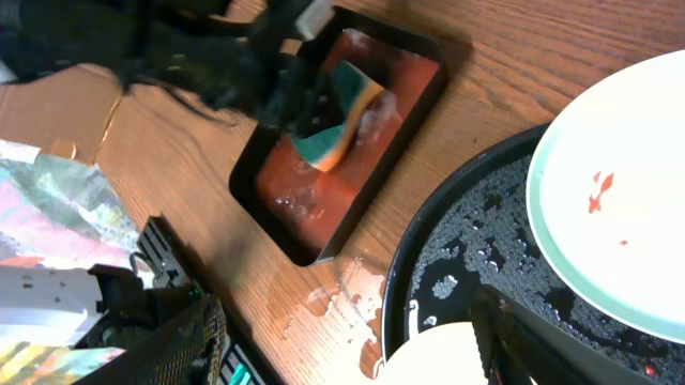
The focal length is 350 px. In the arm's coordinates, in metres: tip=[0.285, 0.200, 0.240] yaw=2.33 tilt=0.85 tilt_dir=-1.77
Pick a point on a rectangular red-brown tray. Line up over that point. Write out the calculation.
Rectangular red-brown tray: at (412, 107)
Where the gripper would land: (498, 290)
Gap right in the picture ≈ -0.068 m
Gap up in the picture ≈ 0.187 m
Picture right, in the arm's axes = (cos(yaw), sin(yaw)) = (cos(2.33), sin(2.33)) = (-0.688, 0.725)
Picture up, in the arm's axes = (-sin(yaw), cos(yaw)) = (-0.725, -0.688)
Move = gap right × picture right + gap up × picture up = -0.068 × (-0.688, 0.725) + 0.187 × (-0.725, -0.688) = (-0.089, -0.178) m
Target = tip + move = (0.285, 0.200) + (-0.089, -0.178) = (0.196, 0.022) m
Length of the move = √((-0.089)² + (-0.178)²) = 0.199 m
Lined up to begin with (within 0.02 m)? 0.199 ≥ 0.02, so no
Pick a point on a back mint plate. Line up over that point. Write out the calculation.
Back mint plate: at (620, 193)
Where the gripper would land: (498, 290)
Gap right in the picture ≈ 0.092 m
Gap up in the picture ≈ 0.070 m
Picture right, in the arm's axes = (cos(yaw), sin(yaw)) = (cos(2.33), sin(2.33)) = (-0.688, 0.725)
Picture up, in the arm's axes = (-sin(yaw), cos(yaw)) = (-0.725, -0.688)
Move = gap right × picture right + gap up × picture up = 0.092 × (-0.688, 0.725) + 0.070 × (-0.725, -0.688) = (-0.114, 0.019) m
Target = tip + move = (0.285, 0.200) + (-0.114, 0.019) = (0.171, 0.219) m
Length of the move = √((-0.114)² + 0.019²) = 0.116 m
Lined up to begin with (within 0.02 m)? 0.116 ≥ 0.02, so no
